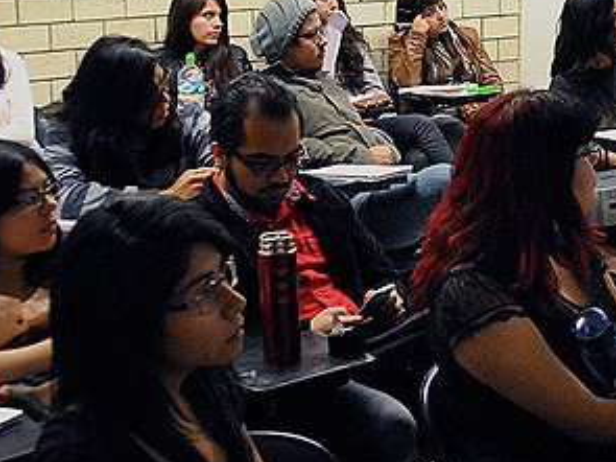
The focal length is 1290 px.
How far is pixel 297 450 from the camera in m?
2.20

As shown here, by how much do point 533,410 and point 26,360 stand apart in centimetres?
106

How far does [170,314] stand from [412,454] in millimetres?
1272

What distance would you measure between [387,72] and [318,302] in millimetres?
3348

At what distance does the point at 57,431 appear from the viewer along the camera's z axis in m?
1.78

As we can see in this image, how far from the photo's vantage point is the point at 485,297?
216cm

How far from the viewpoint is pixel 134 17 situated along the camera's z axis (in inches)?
229

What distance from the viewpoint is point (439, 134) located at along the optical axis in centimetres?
548

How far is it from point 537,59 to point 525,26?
7.5 inches

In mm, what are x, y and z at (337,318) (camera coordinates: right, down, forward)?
(66, 189, 2849)

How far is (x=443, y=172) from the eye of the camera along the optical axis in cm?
405

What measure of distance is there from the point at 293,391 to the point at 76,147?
65.9 inches

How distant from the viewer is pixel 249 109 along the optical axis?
3016 mm

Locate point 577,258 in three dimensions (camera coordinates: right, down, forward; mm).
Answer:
(486, 51, 2313)

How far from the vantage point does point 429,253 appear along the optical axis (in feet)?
7.72

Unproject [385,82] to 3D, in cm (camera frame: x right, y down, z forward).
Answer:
(38, -74, 641)

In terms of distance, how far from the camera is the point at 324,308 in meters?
3.21
